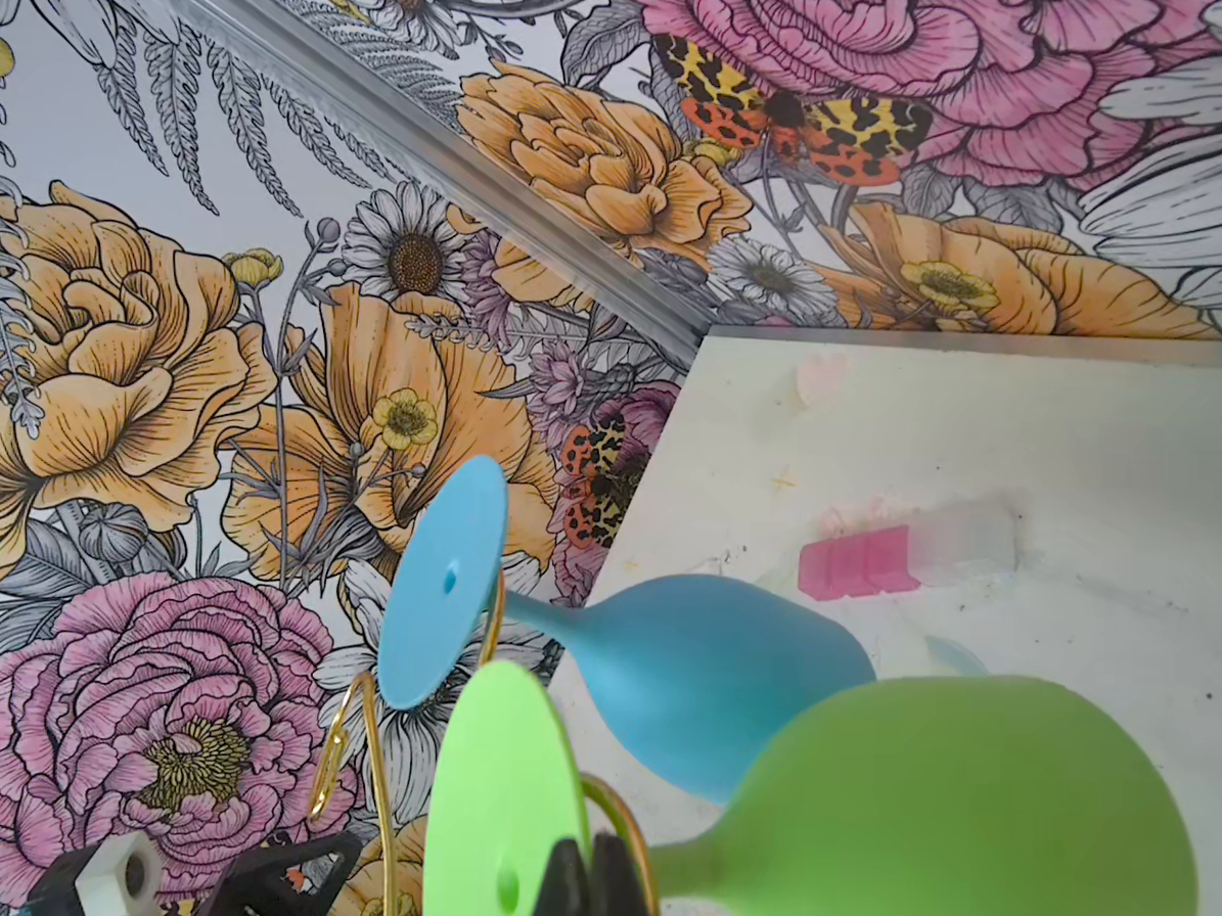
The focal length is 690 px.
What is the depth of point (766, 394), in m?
0.634
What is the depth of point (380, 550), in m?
0.712
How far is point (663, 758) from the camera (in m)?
0.250
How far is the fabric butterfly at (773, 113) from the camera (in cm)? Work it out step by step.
Physical span ≈ 13.9 cm
Opposite edges: (681, 88), (912, 151)
Apparent span = √((912 − 681)² + (151 − 88)²) = 239 px
Distance = focal length × physical span / apparent span = 690 × 13.9 / 239 = 40.1 cm
